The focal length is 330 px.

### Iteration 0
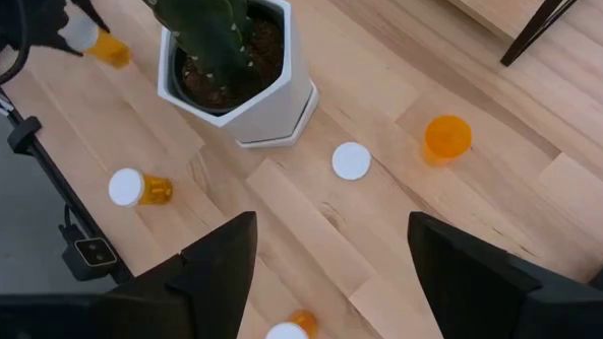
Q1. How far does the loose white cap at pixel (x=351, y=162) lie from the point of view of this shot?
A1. about 39.3 centimeters

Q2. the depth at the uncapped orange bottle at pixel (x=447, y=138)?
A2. about 31.1 centimeters

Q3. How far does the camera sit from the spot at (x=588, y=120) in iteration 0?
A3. about 34.1 centimeters

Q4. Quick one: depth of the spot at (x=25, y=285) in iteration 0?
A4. about 47.8 centimeters


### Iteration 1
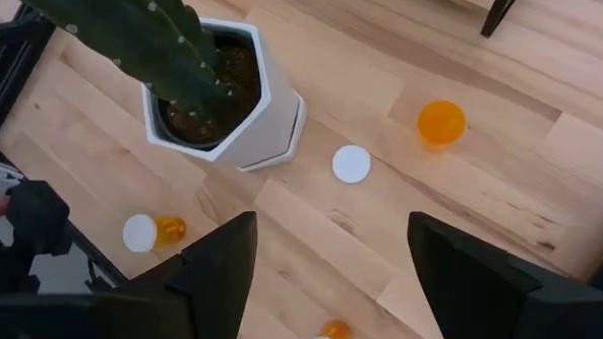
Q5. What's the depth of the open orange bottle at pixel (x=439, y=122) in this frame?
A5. about 30.5 centimeters

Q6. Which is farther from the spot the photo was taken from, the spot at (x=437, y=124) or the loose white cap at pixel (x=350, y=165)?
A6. the loose white cap at pixel (x=350, y=165)


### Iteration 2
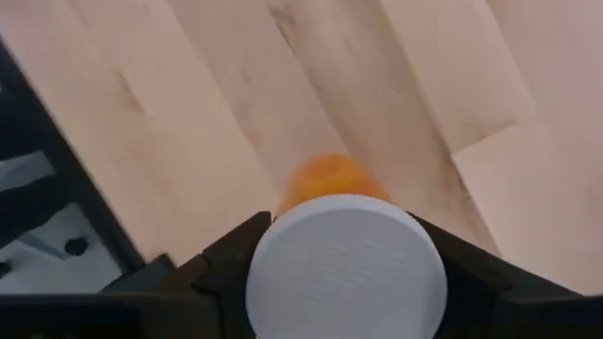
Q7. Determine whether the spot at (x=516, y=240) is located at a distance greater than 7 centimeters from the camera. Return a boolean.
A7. true

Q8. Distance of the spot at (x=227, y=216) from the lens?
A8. about 19.8 centimeters

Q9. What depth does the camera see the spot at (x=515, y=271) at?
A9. about 6.5 centimeters

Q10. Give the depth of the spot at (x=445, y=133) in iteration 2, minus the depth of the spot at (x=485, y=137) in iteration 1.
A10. -18.2 centimeters

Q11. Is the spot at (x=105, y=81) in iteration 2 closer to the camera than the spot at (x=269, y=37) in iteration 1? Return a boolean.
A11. true

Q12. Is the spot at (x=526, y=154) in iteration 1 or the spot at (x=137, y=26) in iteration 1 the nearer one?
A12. the spot at (x=137, y=26) in iteration 1

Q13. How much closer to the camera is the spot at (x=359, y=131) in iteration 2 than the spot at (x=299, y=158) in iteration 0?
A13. 23.6 centimeters

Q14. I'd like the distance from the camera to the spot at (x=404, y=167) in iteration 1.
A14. about 37.3 centimeters

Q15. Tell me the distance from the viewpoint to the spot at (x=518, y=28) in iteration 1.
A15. about 35.2 centimeters

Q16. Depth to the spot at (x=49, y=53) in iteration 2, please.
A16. about 19.6 centimeters

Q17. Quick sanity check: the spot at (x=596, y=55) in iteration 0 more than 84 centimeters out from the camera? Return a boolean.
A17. false

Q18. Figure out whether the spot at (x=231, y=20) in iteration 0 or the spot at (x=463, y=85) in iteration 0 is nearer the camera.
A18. the spot at (x=231, y=20) in iteration 0

